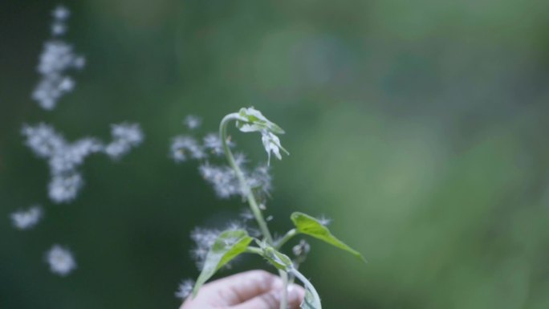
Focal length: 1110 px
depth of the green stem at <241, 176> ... 64.3 cm.
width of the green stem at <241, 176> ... 0.3 cm.
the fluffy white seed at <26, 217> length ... 2.2 cm.
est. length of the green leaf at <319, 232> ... 4.7 cm.
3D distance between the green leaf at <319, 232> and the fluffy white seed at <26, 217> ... 23.8 cm.
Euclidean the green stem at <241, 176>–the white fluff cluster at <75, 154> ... 15.9 cm.
